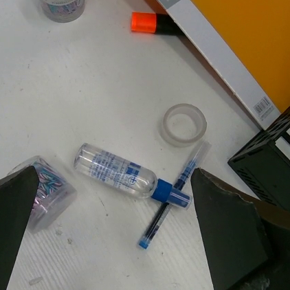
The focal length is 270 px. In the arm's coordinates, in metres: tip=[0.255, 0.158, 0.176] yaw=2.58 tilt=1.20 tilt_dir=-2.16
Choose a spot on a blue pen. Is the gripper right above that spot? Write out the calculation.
Blue pen: pixel (156, 223)
Going straight down, the gripper lands at: (110, 202)
Gap right in the image ≈ 0.051 m
Gap up in the image ≈ -0.021 m
Image right, in the arm's axes = (cos(yaw), sin(yaw)) = (cos(2.58), sin(2.58)) = (-0.846, 0.533)
Image up, in the arm's axes = (-sin(yaw), cos(yaw)) = (-0.533, -0.846)
Move = gap right × image right + gap up × image up = 0.051 × (-0.846, 0.533) + (-0.021) × (-0.533, -0.846) = (-0.032, 0.045) m
New position = tip + move = (0.255, 0.158) + (-0.032, 0.045) = (0.223, 0.203) m
Distance to move = √((-0.032)² + 0.045²) = 0.055 m
Lined up (within 0.02 m)? 0.055 ≥ 0.02, so no
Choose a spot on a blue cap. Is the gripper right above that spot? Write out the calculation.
Blue cap: pixel (171, 194)
Going straight down, the gripper lands at: (110, 202)
Gap right in the image ≈ 0.063 m
Gap up in the image ≈ 0.008 m
Image right, in the arm's axes = (cos(yaw), sin(yaw)) = (cos(2.58), sin(2.58)) = (-0.846, 0.533)
Image up, in the arm's axes = (-sin(yaw), cos(yaw)) = (-0.533, -0.846)
Move = gap right × image right + gap up × image up = 0.063 × (-0.846, 0.533) + 0.008 × (-0.533, -0.846) = (-0.058, 0.027) m
New position = tip + move = (0.255, 0.158) + (-0.058, 0.027) = (0.197, 0.185) m
Distance to move = √((-0.058)² + 0.027²) = 0.064 m
Lined up (within 0.02 m)? 0.064 ≥ 0.02, so no
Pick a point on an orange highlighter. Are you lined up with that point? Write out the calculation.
Orange highlighter: pixel (151, 23)
Going straight down, the gripper lands at: (110, 202)
Gap right in the image ≈ 0.046 m
Gap up in the image ≈ 0.229 m
Image right, in the arm's axes = (cos(yaw), sin(yaw)) = (cos(2.58), sin(2.58)) = (-0.846, 0.533)
Image up, in the arm's axes = (-sin(yaw), cos(yaw)) = (-0.533, -0.846)
Move = gap right × image right + gap up × image up = 0.046 × (-0.846, 0.533) + 0.229 × (-0.533, -0.846) = (-0.161, -0.169) m
New position = tip + move = (0.255, 0.158) + (-0.161, -0.169) = (0.094, -0.011) m
Distance to move = √((-0.161)² + (-0.169)²) = 0.233 m
Lined up (within 0.02 m)? 0.233 ≥ 0.02, so no
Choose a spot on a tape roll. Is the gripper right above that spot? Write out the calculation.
Tape roll: pixel (183, 123)
Going straight down, the gripper lands at: (110, 202)
Gap right in the image ≈ 0.087 m
Gap up in the image ≈ 0.097 m
Image right, in the arm's axes = (cos(yaw), sin(yaw)) = (cos(2.58), sin(2.58)) = (-0.846, 0.533)
Image up, in the arm's axes = (-sin(yaw), cos(yaw)) = (-0.533, -0.846)
Move = gap right × image right + gap up × image up = 0.087 × (-0.846, 0.533) + 0.097 × (-0.533, -0.846) = (-0.125, -0.036) m
New position = tip + move = (0.255, 0.158) + (-0.125, -0.036) = (0.130, 0.122) m
Distance to move = √((-0.125)² + (-0.036)²) = 0.130 m
Lined up (within 0.02 m)? 0.130 ≥ 0.02, so no
